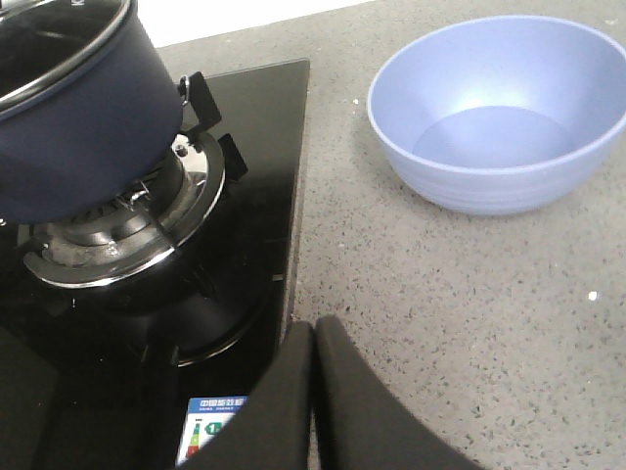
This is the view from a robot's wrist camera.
> Suppose the burner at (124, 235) gets flicked horizontally so it leaves the picture as soon as possible. Does it go right or left?
(A) right
(B) left
B
> Would a small rightward shift of the gripper, as seen by the wrist camera, take it toward or away from the burner?
(A) away from
(B) toward
A
